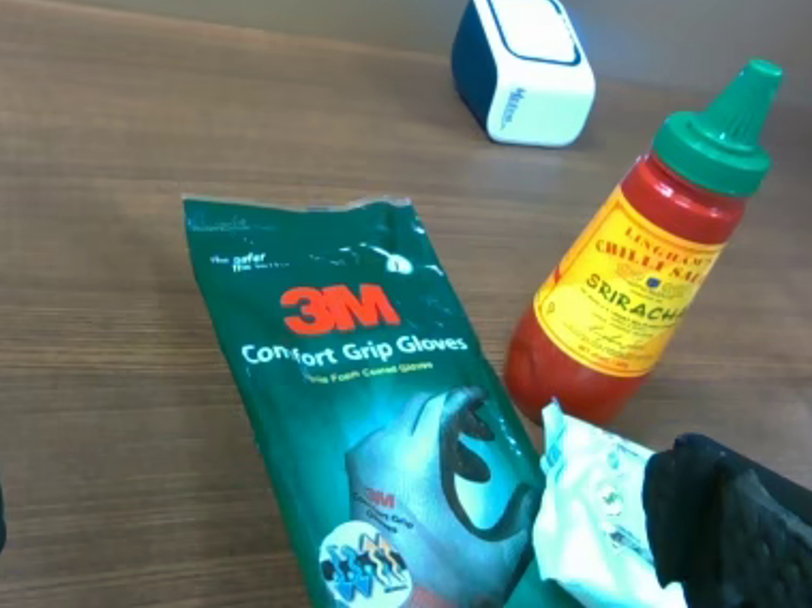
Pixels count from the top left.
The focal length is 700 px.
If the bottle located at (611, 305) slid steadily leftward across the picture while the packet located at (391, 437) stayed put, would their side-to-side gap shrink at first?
yes
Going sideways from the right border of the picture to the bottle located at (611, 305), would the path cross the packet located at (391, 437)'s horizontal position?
no
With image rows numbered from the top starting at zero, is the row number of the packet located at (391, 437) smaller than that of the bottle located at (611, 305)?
no
